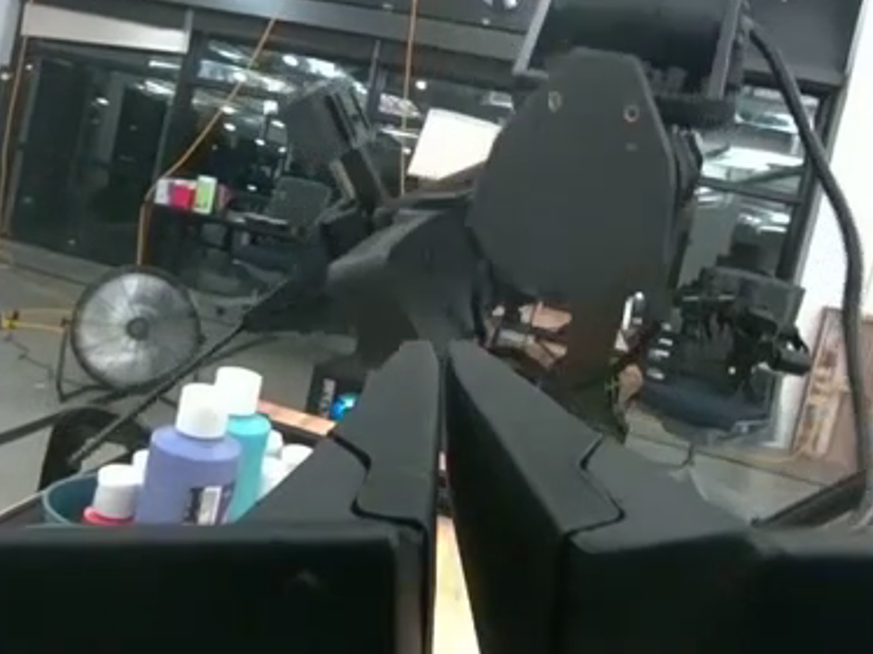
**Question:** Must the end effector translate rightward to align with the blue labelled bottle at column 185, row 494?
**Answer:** No

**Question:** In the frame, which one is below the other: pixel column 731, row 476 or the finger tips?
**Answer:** Pixel column 731, row 476

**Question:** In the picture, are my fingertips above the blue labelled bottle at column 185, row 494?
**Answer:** Yes

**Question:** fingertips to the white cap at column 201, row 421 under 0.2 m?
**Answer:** No

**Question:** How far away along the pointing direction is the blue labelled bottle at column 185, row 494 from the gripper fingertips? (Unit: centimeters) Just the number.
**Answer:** 23.0

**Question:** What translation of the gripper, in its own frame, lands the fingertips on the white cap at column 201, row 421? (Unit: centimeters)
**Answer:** 11.1 to the left, 17.6 down, 25.6 forward

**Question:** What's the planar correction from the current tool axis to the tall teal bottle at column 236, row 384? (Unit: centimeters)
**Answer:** 10.1 to the left, 17.9 down

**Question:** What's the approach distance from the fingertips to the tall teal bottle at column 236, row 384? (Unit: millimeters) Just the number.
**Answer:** 301

